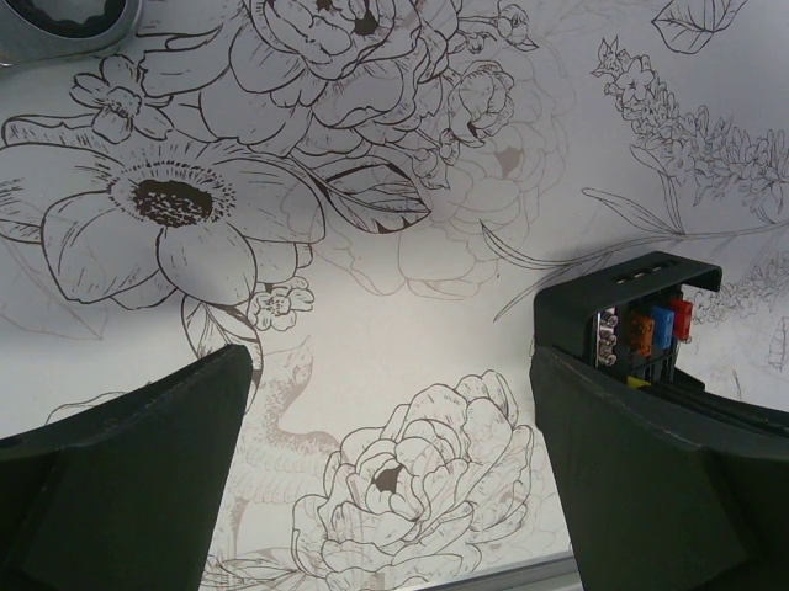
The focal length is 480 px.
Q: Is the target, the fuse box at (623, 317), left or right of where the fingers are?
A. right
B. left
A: A. right
